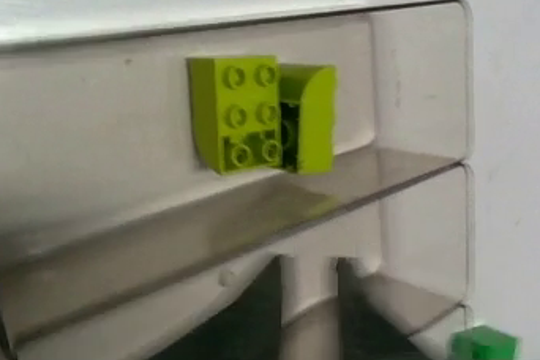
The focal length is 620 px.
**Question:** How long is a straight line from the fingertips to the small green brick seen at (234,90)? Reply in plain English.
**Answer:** I estimate 0.123 m.

